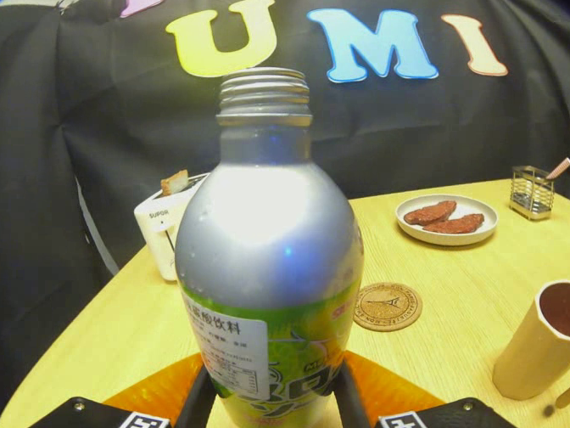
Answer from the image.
the spot at pixel (237, 156) observed depth: 8.1 cm
the bottle at (269, 267)/the coaster at (388, 306) farther from lens: The coaster
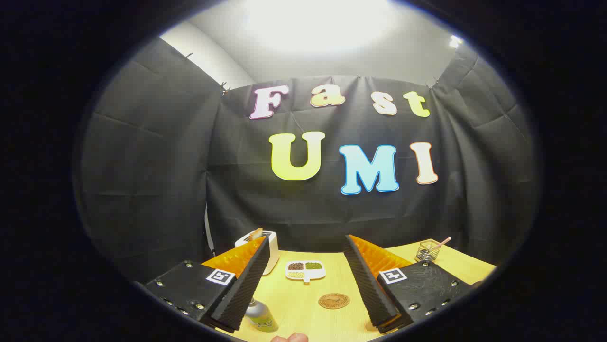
the spot at pixel (394, 108) observed depth: 82.8 cm
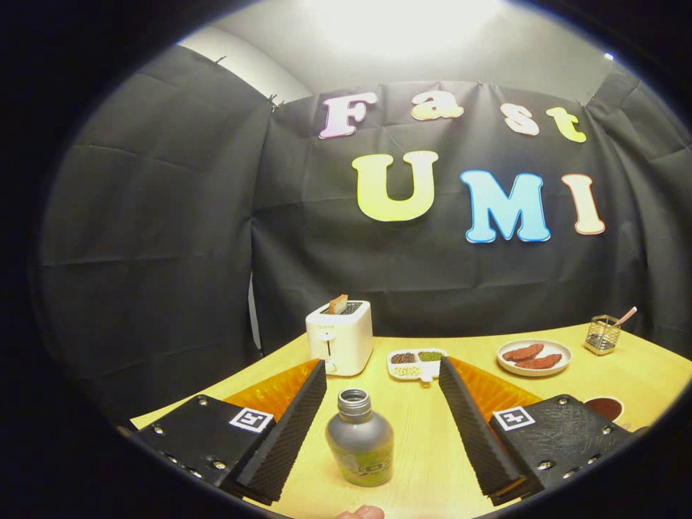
the small white divided dish at (414, 362) observed depth: 48.9 cm
